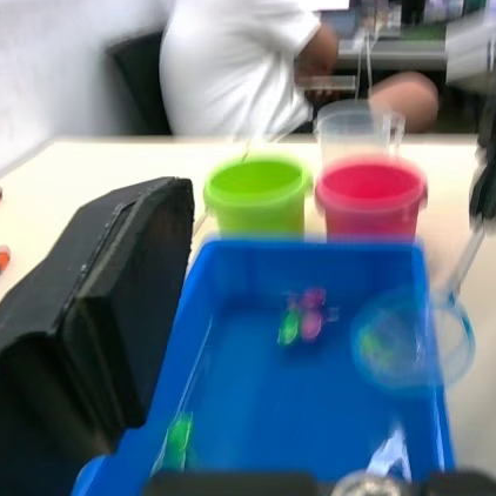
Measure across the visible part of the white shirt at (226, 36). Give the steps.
Actual size ~ 32.2 cm
Edge pixels: (167, 31), (306, 43)
Size in the image = sqrt((306 - 167)**2 + (43 - 31)**2) = 140 px
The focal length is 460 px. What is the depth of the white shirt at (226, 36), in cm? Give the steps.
Depth = focal length * actual size / size in the image = 460 * 32.2 / 140 = 105.8 cm
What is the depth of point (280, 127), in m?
1.087
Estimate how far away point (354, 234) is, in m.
0.420
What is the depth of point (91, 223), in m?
0.069
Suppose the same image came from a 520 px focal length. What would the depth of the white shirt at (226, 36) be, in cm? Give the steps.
Depth = focal length * actual size / size in the image = 520 * 32.2 / 140 = 119.6 cm
